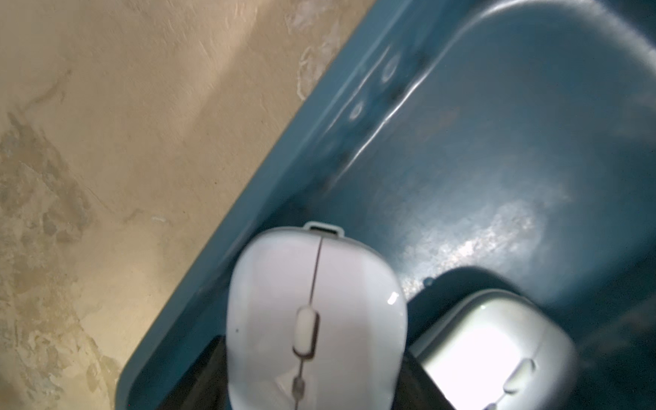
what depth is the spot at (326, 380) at 74 millimetres
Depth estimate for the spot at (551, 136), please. 98 millimetres
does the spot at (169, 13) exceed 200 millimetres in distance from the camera nope
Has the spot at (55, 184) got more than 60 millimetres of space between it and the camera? yep
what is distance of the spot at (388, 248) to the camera 116 millimetres
